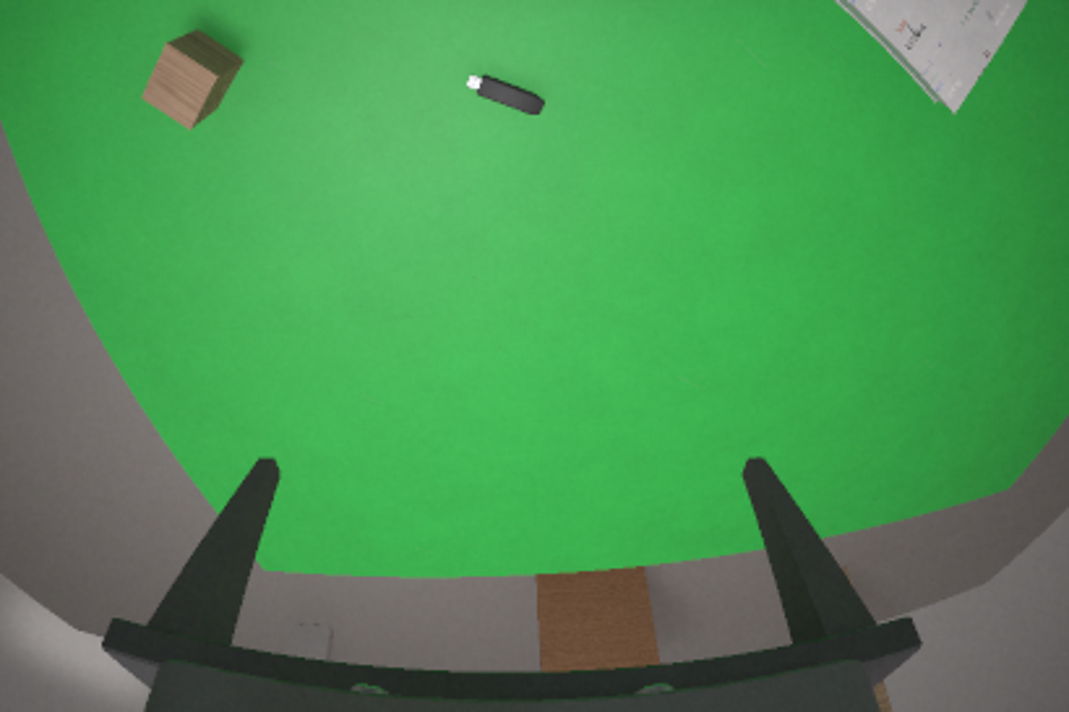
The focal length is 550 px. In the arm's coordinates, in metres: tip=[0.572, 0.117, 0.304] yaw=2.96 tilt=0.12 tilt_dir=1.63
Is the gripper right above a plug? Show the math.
Plug: at (507, 95)
Going straight down, the gripper lands at: (499, 90)
Offset right in the picture: about 0.005 m
Offset up in the picture: about -0.003 m
Picture right, in the arm's axes = (cos(yaw), sin(yaw)) = (cos(2.96), sin(2.96)) = (-0.984, 0.181)
Picture up, in the arm's axes = (-sin(yaw), cos(yaw)) = (-0.181, -0.984)
Move = offset right * picture right + offset up * picture up = 0.005 * (-0.984, 0.181) + (-0.003) * (-0.181, -0.984) = (-0.004, 0.004) m
Target = tip + move = (0.572, 0.117) + (-0.004, 0.004) = (0.568, 0.121) m
Length of the move = sqrt((-0.004)^2 + 0.004^2) = 0.006 m
Lined up (within 0.02 m)? 0.006 < 0.02, so yes
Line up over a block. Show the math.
Block: at (191, 79)
Going straight down, the gripper lands at: (499, 90)
Offset right in the picture: about -0.174 m
Offset up in the picture: about 0.032 m
Picture right, in the arm's axes = (cos(yaw), sin(yaw)) = (cos(2.96), sin(2.96)) = (-0.984, 0.181)
Picture up, in the arm's axes = (-sin(yaw), cos(yaw)) = (-0.181, -0.984)
Move = offset right * picture right + offset up * picture up = -0.174 * (-0.984, 0.181) + 0.032 * (-0.181, -0.984) = (0.165, -0.063) m
Target = tip + move = (0.572, 0.117) + (0.165, -0.063) = (0.737, 0.054) m
Length of the move = sqrt(0.165^2 + (-0.063)^2) = 0.177 m
Lined up before the move (within 0.02 m)? 0.177 >= 0.02, so no
